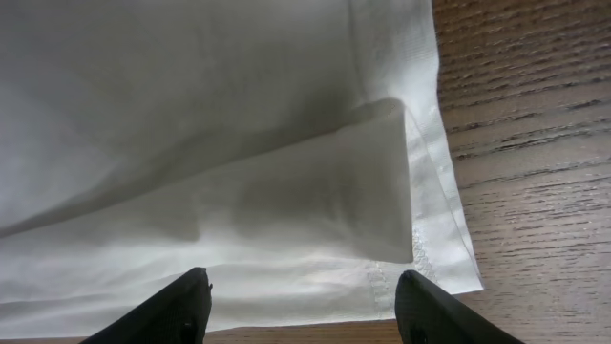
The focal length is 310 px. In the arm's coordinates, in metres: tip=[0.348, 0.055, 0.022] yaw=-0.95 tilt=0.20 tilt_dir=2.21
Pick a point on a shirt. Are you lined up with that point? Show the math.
Shirt: pixel (191, 143)
Going straight down, the gripper lands at: (316, 235)
Offset right in the image ≈ -0.051 m
Offset up in the image ≈ 0.030 m
Image right, in the arm's axes = (cos(yaw), sin(yaw)) = (cos(-0.95), sin(-0.95)) = (0.582, -0.813)
Image up, in the arm's axes = (-sin(yaw), cos(yaw)) = (0.813, 0.582)
Move = offset right * image right + offset up * image up = -0.051 * (0.582, -0.813) + 0.030 * (0.813, 0.582) = (-0.005, 0.059) m
Target = tip + move = (0.348, 0.055) + (-0.005, 0.059) = (0.343, 0.114) m
Length of the move = sqrt((-0.005)^2 + 0.059^2) = 0.059 m
Lined up (within 0.02 m)? 0.059 >= 0.02, so no
